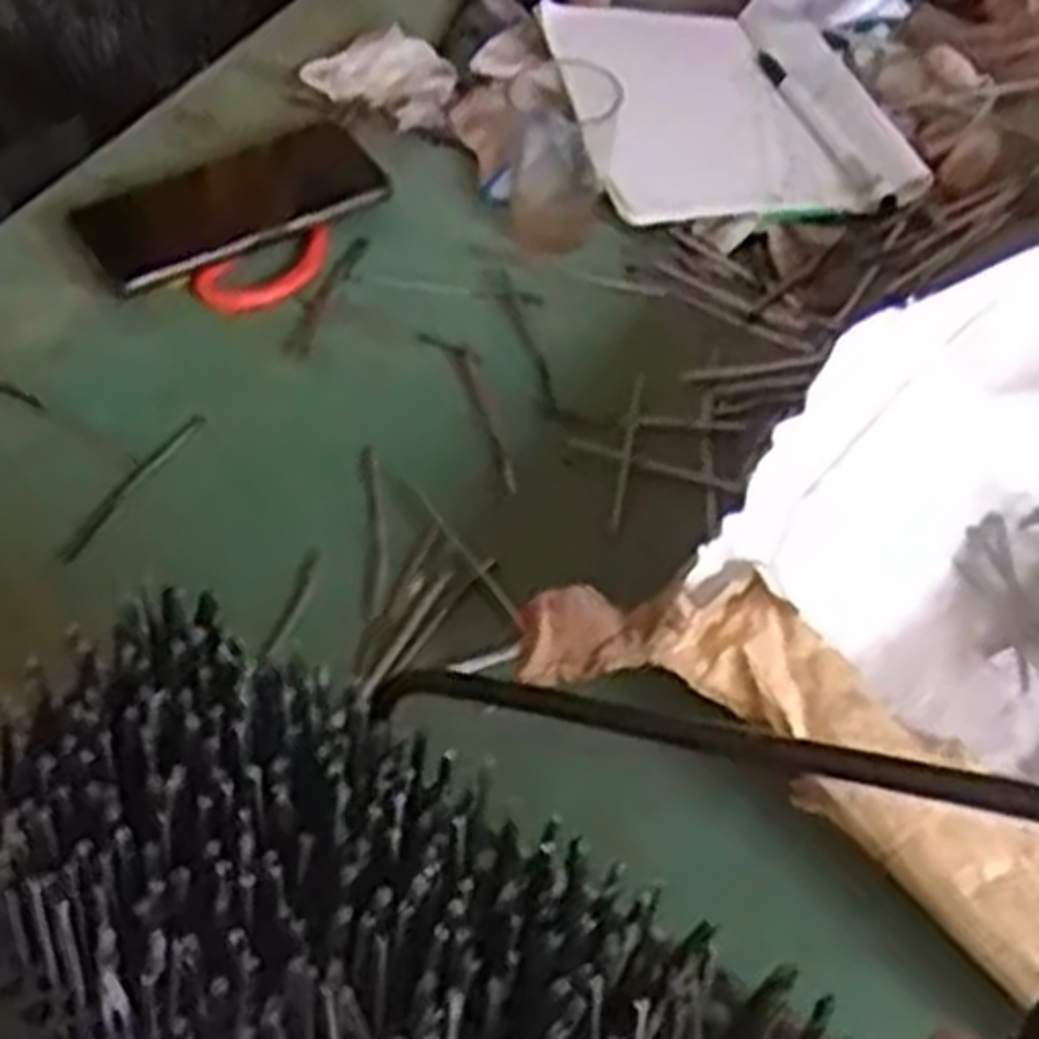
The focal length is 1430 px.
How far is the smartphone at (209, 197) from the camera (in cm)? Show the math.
Edge pixels: (86, 258), (371, 155)
Physical size parallel to the image plane ≈ 16.3 cm
Size in the image = √((371 − 86)² + (258 − 155)²) = 303 px
Distance = focal length × physical size ÷ size in the image = 1430 × 16.3 ÷ 303 = 76.9 cm
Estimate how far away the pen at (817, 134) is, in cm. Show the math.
Edge pixels: (757, 54), (868, 192)
Physical size parallel to the image plane ≈ 9.8 cm
Size in the image = √((868 − 757)² + (192 − 54)²) = 177 px
Distance = focal length × physical size ÷ size in the image = 1430 × 9.8 ÷ 177 = 79.2 cm
